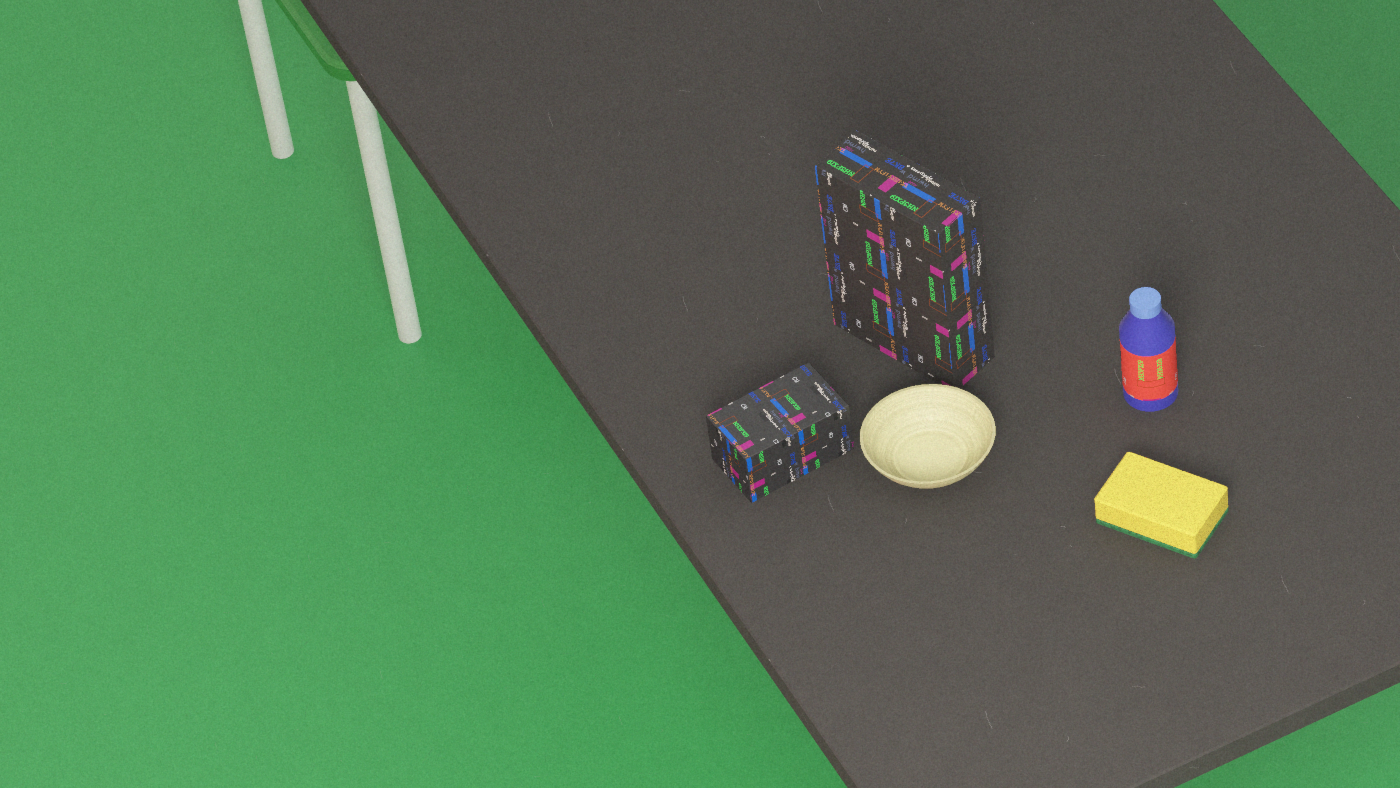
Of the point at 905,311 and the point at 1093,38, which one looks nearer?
the point at 905,311

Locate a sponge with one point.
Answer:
(1161, 505)

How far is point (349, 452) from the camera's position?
6.31 meters

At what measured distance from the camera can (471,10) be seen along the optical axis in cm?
566.0

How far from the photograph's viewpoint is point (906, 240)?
16.706ft

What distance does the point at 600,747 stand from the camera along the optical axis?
5.96m

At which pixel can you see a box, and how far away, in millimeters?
(780, 432), 5106 millimeters

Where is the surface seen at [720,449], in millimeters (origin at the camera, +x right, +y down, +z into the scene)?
(20, 53, 5139)

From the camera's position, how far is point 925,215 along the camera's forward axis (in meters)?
5.06

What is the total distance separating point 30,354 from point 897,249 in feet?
5.56

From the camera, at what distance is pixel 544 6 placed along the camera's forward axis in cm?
565.2

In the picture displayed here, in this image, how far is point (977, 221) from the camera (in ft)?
16.70

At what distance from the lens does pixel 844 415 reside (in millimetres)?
5127

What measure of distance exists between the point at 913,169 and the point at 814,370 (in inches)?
8.64

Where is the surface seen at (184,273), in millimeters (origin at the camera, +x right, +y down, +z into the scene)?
(-632, -148, 6546)

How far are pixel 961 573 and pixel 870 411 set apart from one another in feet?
0.67

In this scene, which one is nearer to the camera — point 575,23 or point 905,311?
point 905,311

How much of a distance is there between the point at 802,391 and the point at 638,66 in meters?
0.57

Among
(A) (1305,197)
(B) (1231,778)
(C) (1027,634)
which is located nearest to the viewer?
(C) (1027,634)
